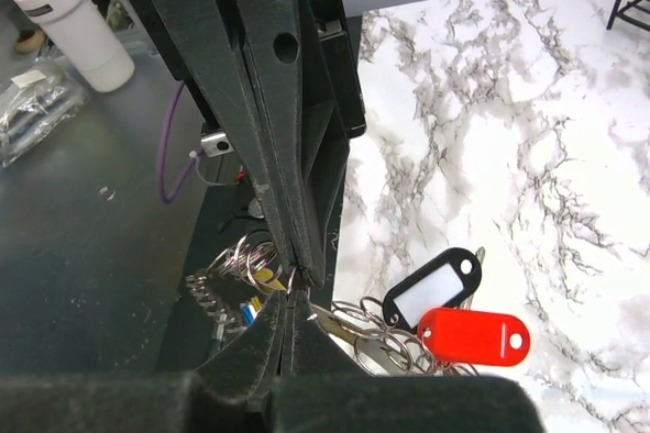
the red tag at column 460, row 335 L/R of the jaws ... Right
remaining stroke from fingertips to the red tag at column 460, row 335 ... 7 mm
